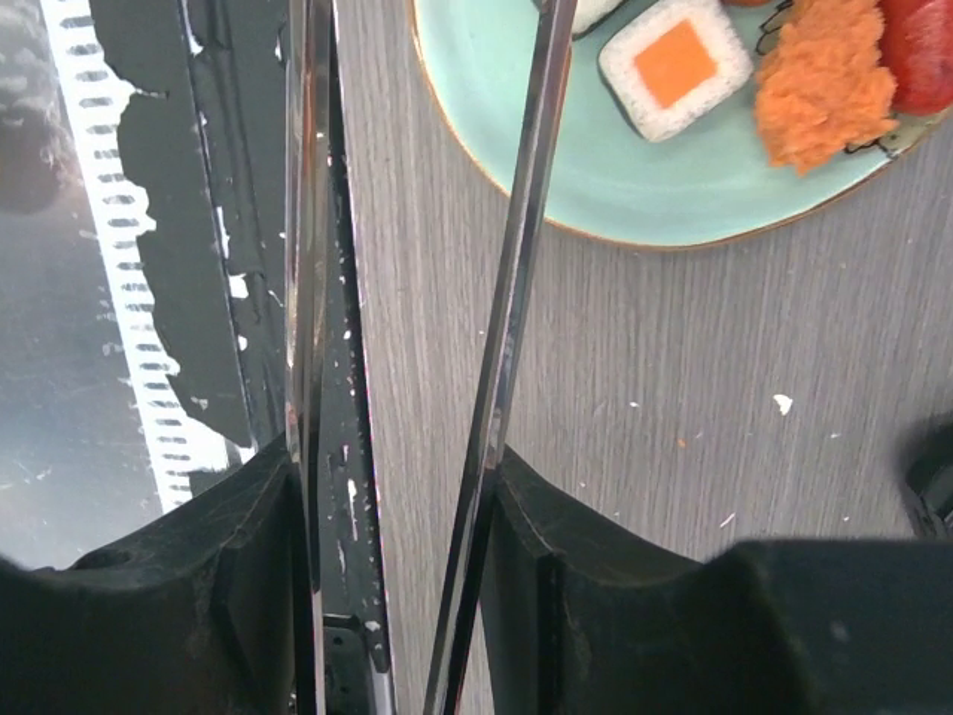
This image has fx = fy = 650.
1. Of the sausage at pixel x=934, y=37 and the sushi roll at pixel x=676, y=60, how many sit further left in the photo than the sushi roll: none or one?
None
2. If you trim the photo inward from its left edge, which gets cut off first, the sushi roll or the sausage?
The sushi roll
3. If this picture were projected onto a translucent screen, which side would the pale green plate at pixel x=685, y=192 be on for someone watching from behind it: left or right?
Left
